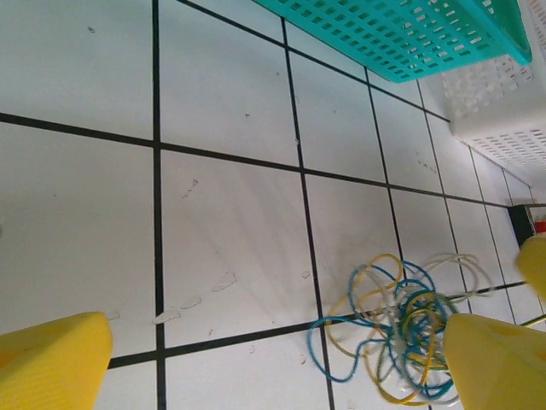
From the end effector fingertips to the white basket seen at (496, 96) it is 37.9 cm.
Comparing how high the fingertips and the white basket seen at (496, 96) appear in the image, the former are lower.
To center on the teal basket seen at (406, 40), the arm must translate right.
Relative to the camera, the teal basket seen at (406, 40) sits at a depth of 26.6 cm.
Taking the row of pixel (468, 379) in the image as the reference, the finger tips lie above it.
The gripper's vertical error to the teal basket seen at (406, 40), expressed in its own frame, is 7.2 cm up.
